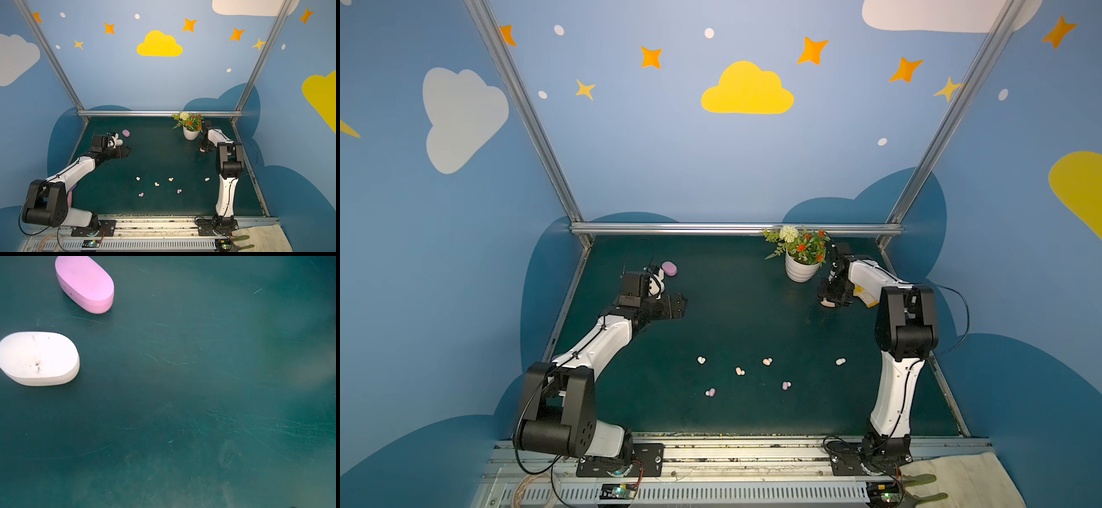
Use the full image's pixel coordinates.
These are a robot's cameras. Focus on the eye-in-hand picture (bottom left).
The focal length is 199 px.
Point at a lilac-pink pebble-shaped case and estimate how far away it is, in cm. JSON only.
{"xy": [84, 280], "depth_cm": 19.9}
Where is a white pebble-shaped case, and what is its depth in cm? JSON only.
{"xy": [37, 358], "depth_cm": 16.9}
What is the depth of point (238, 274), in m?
0.320
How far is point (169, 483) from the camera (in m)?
0.206
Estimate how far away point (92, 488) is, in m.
0.183
